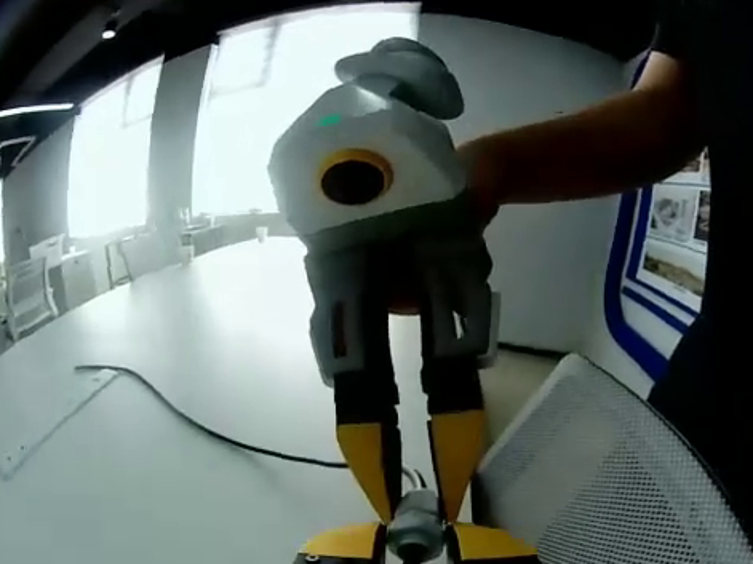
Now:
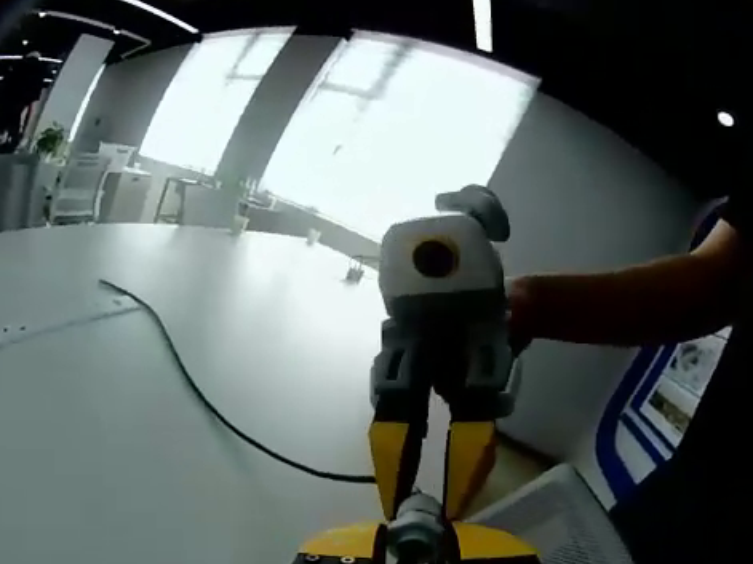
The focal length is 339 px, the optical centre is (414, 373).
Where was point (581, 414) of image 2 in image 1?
[583, 300]
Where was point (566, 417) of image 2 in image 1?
[570, 308]
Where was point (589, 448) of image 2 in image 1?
[599, 328]
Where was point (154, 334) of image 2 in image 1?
[140, 392]
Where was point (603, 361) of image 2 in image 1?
[586, 236]
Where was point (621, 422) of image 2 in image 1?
[624, 296]
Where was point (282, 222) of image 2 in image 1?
[227, 234]
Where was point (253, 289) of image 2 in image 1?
[220, 307]
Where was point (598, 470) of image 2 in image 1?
[617, 348]
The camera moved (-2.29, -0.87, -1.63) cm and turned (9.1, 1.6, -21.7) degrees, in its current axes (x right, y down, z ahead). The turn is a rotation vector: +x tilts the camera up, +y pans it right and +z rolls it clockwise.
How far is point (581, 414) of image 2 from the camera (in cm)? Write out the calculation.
Match in image 1: (583, 300)
Lens distortion: too large to triangulate
Depth ≈ 220.9 cm
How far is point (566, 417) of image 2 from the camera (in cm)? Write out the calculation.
Match in image 1: (570, 308)
Lens distortion: too large to triangulate
Depth ≈ 225.0 cm
